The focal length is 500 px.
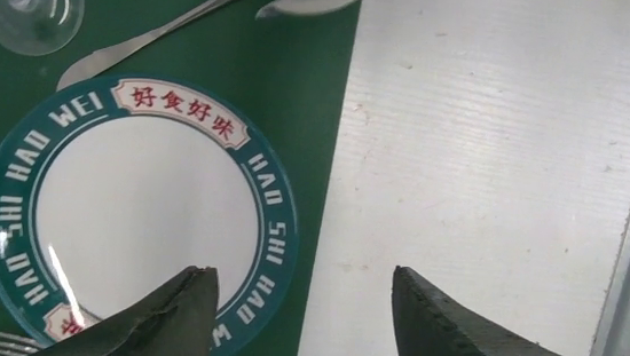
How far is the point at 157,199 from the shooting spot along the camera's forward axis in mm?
336

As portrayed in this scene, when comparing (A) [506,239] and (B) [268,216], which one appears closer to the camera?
(B) [268,216]

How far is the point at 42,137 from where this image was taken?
316 millimetres

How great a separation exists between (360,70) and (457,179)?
0.10 meters

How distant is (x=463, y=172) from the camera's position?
0.36 meters

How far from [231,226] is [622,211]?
0.29 m

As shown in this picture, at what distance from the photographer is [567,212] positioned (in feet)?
1.22

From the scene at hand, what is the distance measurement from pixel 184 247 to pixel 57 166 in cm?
9.9

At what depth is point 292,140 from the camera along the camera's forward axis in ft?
1.15

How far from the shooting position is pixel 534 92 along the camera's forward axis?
35.9 centimetres

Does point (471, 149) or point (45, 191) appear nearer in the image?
point (45, 191)

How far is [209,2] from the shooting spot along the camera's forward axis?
0.33 m

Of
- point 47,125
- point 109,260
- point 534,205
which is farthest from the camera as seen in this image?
point 534,205

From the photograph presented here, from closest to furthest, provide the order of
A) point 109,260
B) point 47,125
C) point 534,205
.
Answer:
point 47,125
point 109,260
point 534,205

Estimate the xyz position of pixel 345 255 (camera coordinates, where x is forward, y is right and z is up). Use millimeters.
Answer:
(363, 22, -57)

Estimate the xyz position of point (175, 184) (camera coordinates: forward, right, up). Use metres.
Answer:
(0.335, -0.094, -0.005)

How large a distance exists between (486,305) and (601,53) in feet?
0.65

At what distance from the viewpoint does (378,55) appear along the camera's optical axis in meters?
0.35

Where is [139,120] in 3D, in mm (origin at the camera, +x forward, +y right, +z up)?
(325, -115, 37)

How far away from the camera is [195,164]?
0.33 metres

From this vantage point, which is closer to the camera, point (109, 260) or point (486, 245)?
point (109, 260)

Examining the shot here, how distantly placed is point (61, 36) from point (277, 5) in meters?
0.14

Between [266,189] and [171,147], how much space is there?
0.07 metres
